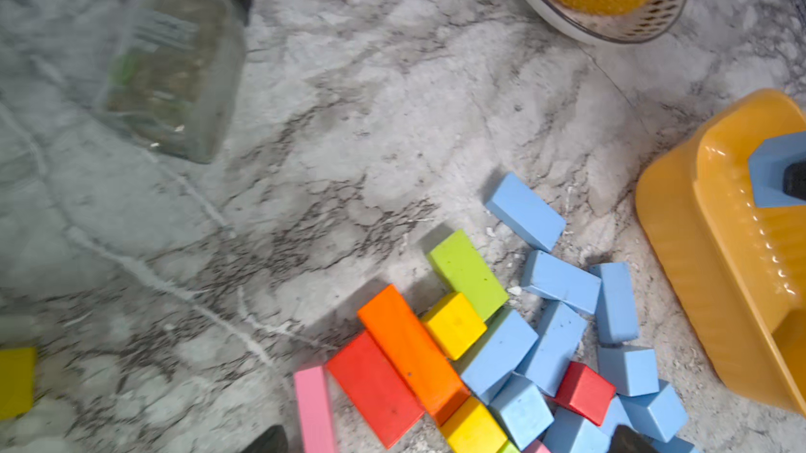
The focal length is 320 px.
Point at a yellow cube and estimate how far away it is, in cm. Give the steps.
Position in the image: (455, 327)
Edge pixels: (438, 302), (470, 346)
Size in pixels = √((470 - 438)² + (346 - 302)²) = 54 px
Physical size ≈ 3.3 cm
Depth = focal length × physical size / size in pixels = 320 × 3.3 / 54 = 19.6 cm
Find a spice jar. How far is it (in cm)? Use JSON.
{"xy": [166, 99], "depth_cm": 16.2}
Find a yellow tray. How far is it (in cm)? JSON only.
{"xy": [778, 278], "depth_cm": 32.7}
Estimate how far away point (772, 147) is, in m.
0.172
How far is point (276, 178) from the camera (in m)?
0.209
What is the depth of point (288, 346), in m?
0.199
